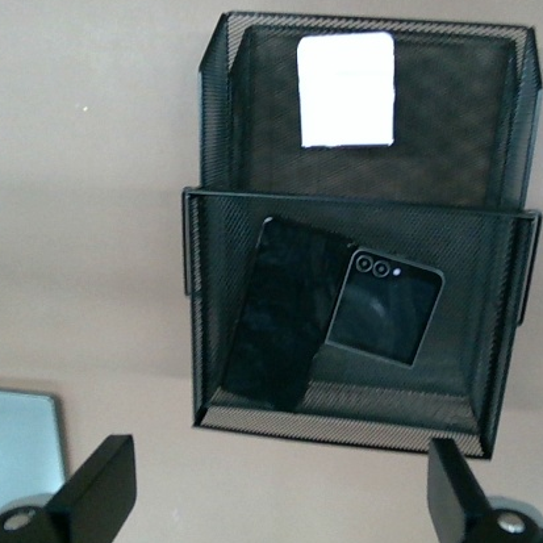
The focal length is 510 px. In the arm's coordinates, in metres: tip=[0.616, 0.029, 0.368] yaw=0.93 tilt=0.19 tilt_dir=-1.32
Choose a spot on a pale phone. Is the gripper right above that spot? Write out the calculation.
Pale phone: at (345, 90)
Spot straight below the gripper: (339, 264)
Error right in the picture ≈ 0.000 m
Error up in the picture ≈ 0.130 m
Picture right, in the arm's axes = (cos(yaw), sin(yaw)) = (cos(0.93), sin(0.93)) = (0.598, 0.802)
Picture up, in the arm's axes = (-sin(yaw), cos(yaw)) = (-0.802, 0.598)
Move = error right * picture right + error up * picture up = 0.000 * (0.598, 0.802) + 0.130 * (-0.802, 0.598) = (-0.104, 0.078) m
New position = tip + move = (0.616, 0.029) + (-0.104, 0.078) = (0.512, 0.107) m
Distance to move = sqrt((-0.104)^2 + 0.078^2) = 0.130 m
Lined up (within 0.02 m)? 0.130 >= 0.02, so no
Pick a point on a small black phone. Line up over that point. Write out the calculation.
Small black phone: at (385, 308)
Spot straight below the gripper: (339, 264)
Error right in the picture ≈ 0.036 m
Error up in the picture ≈ -0.033 m
Picture right, in the arm's axes = (cos(yaw), sin(yaw)) = (cos(0.93), sin(0.93)) = (0.598, 0.802)
Picture up, in the arm's axes = (-sin(yaw), cos(yaw)) = (-0.802, 0.598)
Move = error right * picture right + error up * picture up = 0.036 * (0.598, 0.802) + (-0.033) * (-0.802, 0.598) = (0.048, 0.009) m
New position = tip + move = (0.616, 0.029) + (0.048, 0.009) = (0.664, 0.038) m
Distance to move = sqrt(0.048^2 + 0.009^2) = 0.049 m
Lined up before moving (within 0.02 m)? 0.049 >= 0.02, so no
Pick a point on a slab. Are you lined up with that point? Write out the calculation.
Slab: at (276, 329)
Spot straight below the gripper: (339, 264)
Error right in the picture ≈ -0.051 m
Error up in the picture ≈ -0.055 m
Picture right, in the arm's axes = (cos(yaw), sin(yaw)) = (cos(0.93), sin(0.93)) = (0.598, 0.802)
Picture up, in the arm's axes = (-sin(yaw), cos(yaw)) = (-0.802, 0.598)
Move = error right * picture right + error up * picture up = -0.051 * (0.598, 0.802) + (-0.055) * (-0.802, 0.598) = (0.014, -0.074) m
New position = tip + move = (0.616, 0.029) + (0.014, -0.074) = (0.630, -0.045) m
Distance to move = sqrt(0.014^2 + (-0.074)^2) = 0.075 m
Lined up (within 0.02 m)? 0.075 >= 0.02, so no
